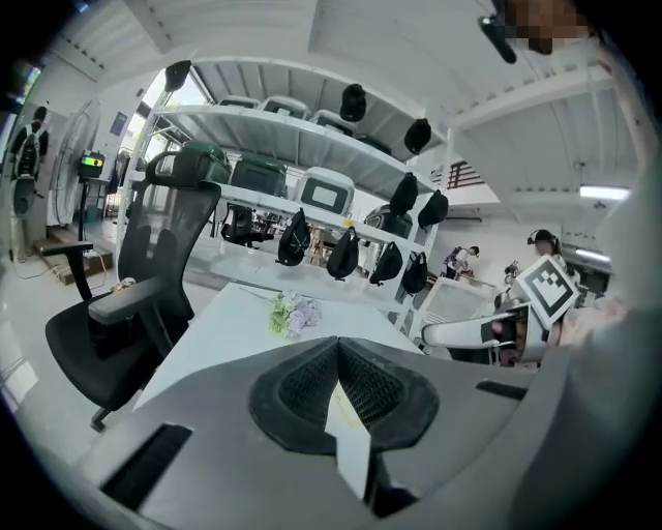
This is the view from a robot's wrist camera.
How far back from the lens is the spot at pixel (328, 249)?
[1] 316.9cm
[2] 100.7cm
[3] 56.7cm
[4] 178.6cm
1
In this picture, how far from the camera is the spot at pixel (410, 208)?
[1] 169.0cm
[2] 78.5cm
2
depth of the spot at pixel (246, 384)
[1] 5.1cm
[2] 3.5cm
1
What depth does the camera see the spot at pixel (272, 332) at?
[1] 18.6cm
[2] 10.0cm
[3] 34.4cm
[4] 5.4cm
3
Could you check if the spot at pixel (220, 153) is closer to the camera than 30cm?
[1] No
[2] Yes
1
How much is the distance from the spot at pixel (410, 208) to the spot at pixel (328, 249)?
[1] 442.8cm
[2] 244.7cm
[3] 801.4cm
2
